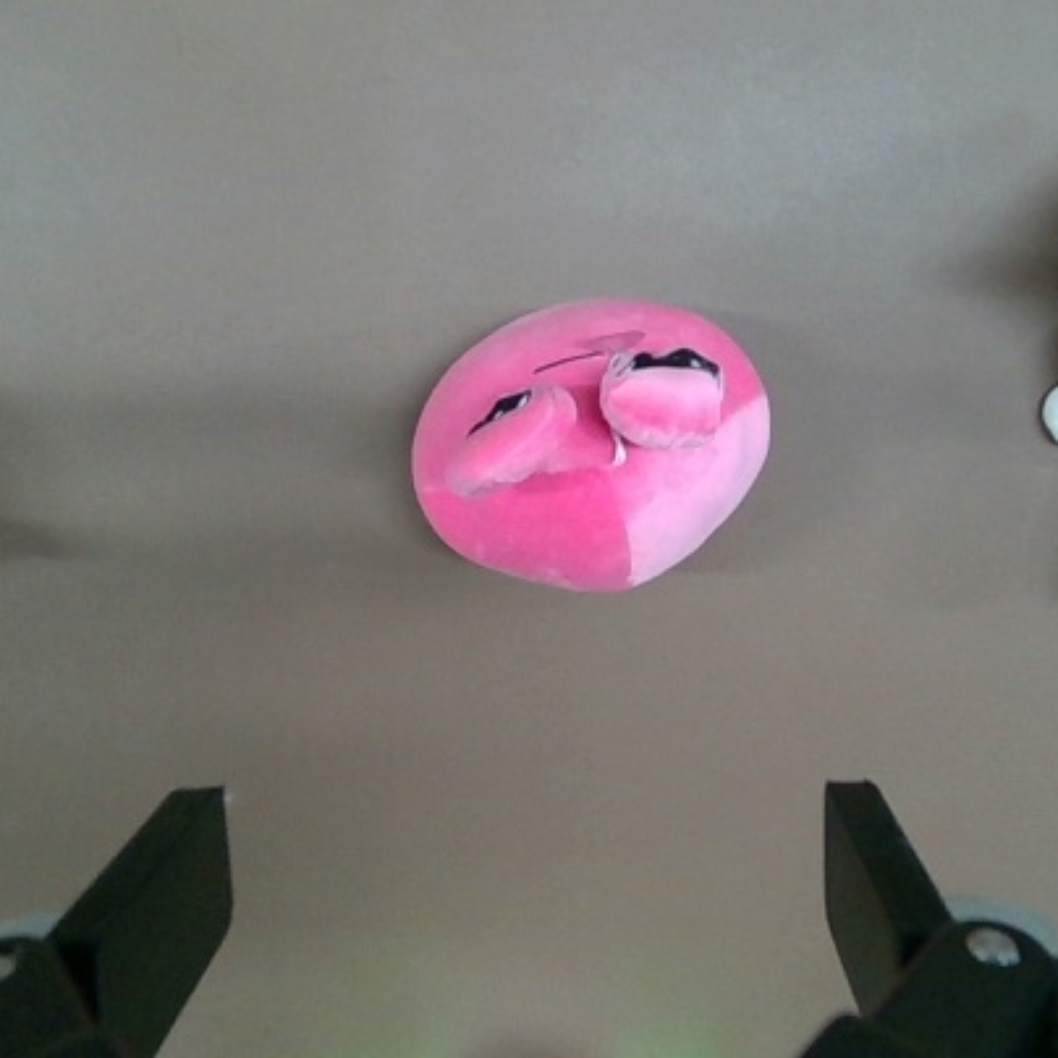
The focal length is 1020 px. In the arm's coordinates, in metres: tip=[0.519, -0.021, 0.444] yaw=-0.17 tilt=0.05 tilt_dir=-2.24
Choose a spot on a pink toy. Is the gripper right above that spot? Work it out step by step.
Pink toy: pixel (593, 441)
Spot straight below the gripper: (580, 463)
Gap right in the image ≈ 0.006 m
Gap up in the image ≈ 0.011 m
Image right, in the arm's axes = (cos(yaw), sin(yaw)) = (cos(-0.17), sin(-0.17)) = (0.986, -0.169)
Image up, in the arm's axes = (-sin(yaw), cos(yaw)) = (0.169, 0.986)
Move = gap right × image right + gap up × image up = 0.006 × (0.986, -0.169) + 0.011 × (0.169, 0.986) = (0.008, 0.010) m
New position = tip + move = (0.519, -0.021) + (0.008, 0.010) = (0.527, -0.011) m
Distance to move = √(0.008² + 0.010²) = 0.013 m
Lined up (within 0.02 m)? 0.013 < 0.02, so yes
